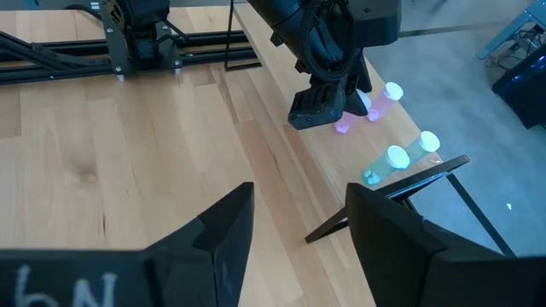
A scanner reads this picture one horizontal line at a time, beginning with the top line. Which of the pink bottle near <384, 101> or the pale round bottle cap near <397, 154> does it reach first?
the pink bottle
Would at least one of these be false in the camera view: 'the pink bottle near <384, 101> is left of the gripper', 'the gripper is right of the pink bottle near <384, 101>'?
yes
